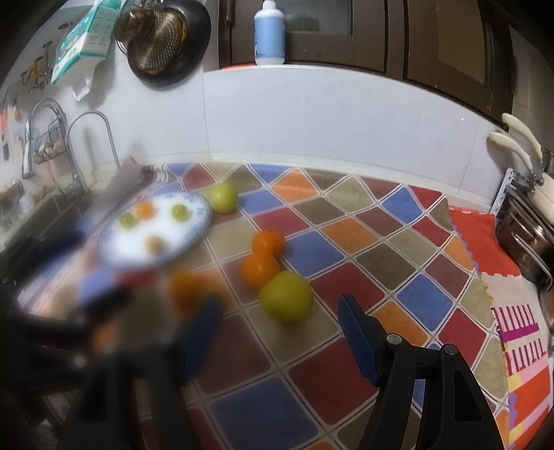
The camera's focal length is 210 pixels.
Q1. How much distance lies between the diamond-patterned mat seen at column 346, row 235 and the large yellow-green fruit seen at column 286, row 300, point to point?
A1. roughly 16.8 centimeters

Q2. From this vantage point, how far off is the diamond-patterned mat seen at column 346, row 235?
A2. That's 30.8 centimeters.

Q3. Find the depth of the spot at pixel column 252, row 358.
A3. Roughly 17.3 centimeters from the viewpoint.

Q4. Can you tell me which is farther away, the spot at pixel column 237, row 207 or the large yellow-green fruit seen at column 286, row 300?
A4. The spot at pixel column 237, row 207 is further away.

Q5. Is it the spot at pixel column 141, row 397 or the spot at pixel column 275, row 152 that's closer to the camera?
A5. The closer one is the spot at pixel column 141, row 397.

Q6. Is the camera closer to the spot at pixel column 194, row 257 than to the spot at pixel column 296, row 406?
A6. No.

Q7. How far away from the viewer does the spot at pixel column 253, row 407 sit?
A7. 13.7 centimeters, roughly.

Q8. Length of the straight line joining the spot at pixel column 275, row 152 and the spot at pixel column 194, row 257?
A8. ~26.8 centimeters

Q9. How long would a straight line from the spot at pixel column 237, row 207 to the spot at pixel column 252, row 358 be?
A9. Around 25.6 centimeters.

